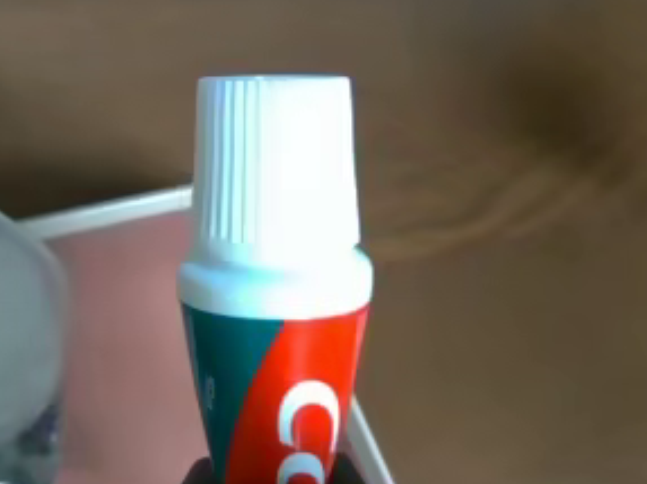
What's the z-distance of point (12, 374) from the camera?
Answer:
0.172 m
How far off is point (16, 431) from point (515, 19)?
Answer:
0.493 m
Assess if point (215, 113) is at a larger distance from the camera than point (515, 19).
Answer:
no
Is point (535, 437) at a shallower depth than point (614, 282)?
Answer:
yes
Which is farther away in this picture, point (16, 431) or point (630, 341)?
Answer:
point (630, 341)
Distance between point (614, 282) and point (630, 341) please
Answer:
0.039 m
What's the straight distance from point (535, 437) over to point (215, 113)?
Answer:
0.374 m
